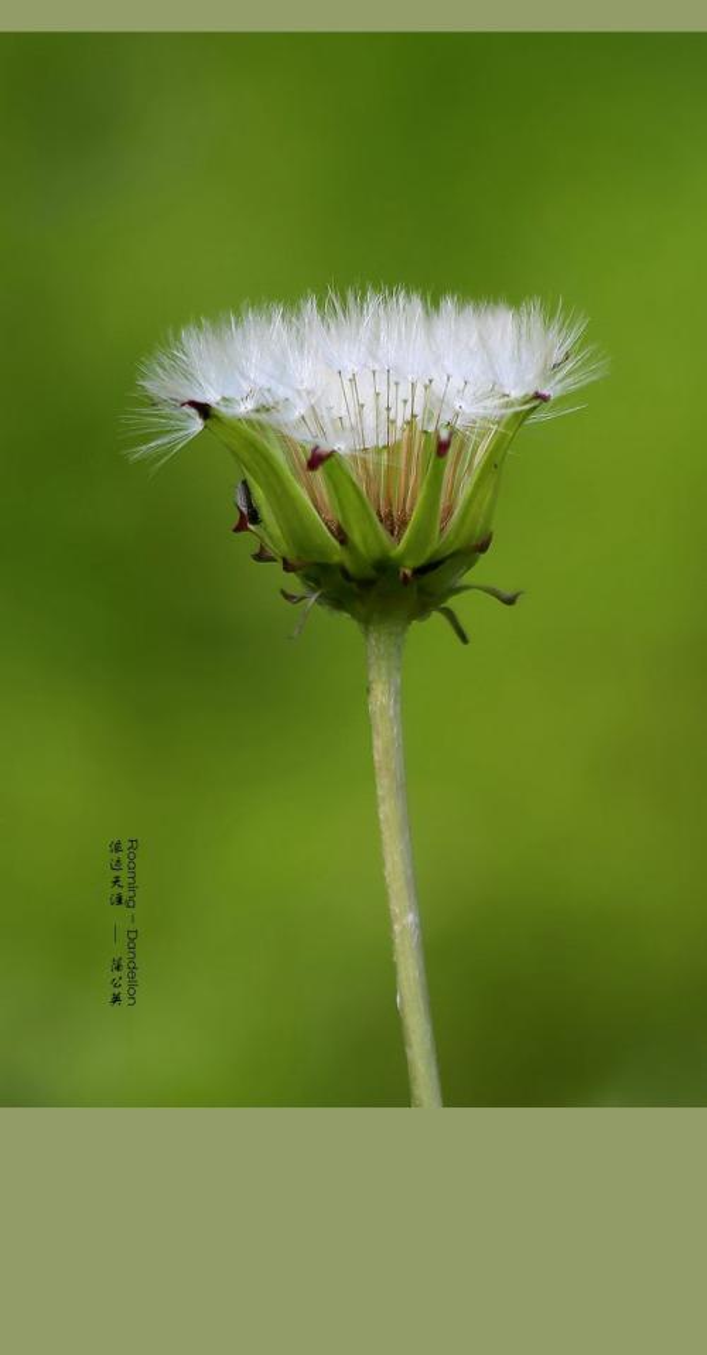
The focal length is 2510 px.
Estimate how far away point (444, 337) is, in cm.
18.4
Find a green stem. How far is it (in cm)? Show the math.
Position in the image: (399, 857)
Endpoints: (378, 620), (424, 1108)
Size in the image = √((424 - 378)² + (1108 - 620)²) = 490 px
True size ≈ 3.4 cm
Distance from the camera = focal length · true size / size in the image = 2510 · 3.4 / 490 = 17.4 cm
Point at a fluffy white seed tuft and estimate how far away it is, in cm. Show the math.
Position in the image: (366, 371)
Endpoints: (142, 384), (591, 354)
Size in the image = √((591 - 142)² + (384 - 354)²) = 450 px
True size ≈ 3.3 cm
Distance from the camera = focal length · true size / size in the image = 2510 · 3.3 / 450 = 18.4 cm
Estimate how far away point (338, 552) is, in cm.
17.8
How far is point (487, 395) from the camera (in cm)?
17.9
